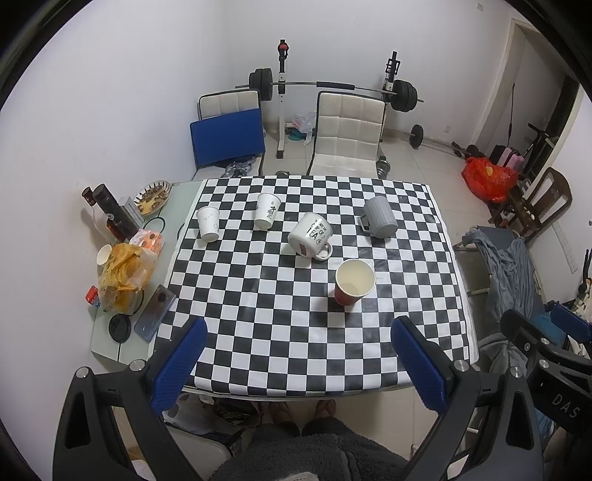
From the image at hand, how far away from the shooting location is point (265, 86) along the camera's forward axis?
150.2 centimetres

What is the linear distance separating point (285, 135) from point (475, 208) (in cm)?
211.6

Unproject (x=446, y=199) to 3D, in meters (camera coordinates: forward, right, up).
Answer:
(1.774, 1.395, 0.485)

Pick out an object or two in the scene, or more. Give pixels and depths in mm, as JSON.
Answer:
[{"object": "phone", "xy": [155, 313], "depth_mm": 502}, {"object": "grey ribbed mug", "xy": [379, 217], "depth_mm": 599}, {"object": "snack dish", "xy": [152, 196], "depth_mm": 725}, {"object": "checkered table", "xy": [259, 333], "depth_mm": 497}, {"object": "bottle", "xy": [115, 213], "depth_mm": 486}, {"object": "yellow bag", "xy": [124, 272], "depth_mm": 404}]

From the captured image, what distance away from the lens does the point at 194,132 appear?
112.0 cm

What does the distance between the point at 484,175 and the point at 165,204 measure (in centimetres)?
257.8

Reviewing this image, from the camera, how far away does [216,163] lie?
50.80 inches

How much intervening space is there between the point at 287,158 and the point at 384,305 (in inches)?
70.12

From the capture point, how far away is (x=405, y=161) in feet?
6.68

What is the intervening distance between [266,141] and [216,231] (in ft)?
6.17

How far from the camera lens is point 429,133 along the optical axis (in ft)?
7.18

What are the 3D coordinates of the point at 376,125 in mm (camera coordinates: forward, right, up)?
(1129, 455, 728)

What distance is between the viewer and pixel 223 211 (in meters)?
0.69

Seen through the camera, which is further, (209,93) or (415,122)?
(415,122)

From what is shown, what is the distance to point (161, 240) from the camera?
0.60 m

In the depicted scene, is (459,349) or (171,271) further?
(171,271)

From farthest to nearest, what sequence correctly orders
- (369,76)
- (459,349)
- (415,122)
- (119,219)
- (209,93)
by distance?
(415,122), (369,76), (209,93), (119,219), (459,349)

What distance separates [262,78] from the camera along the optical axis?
1.44m
